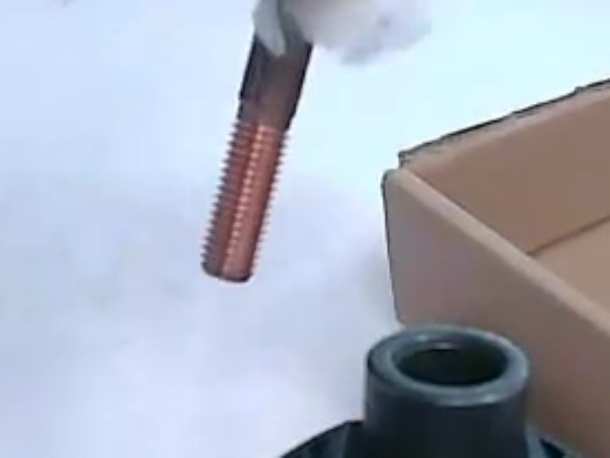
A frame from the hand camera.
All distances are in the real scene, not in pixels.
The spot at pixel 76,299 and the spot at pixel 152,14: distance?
214 millimeters
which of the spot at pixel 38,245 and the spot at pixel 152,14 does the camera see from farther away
the spot at pixel 152,14
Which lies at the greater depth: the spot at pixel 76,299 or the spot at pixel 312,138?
the spot at pixel 312,138
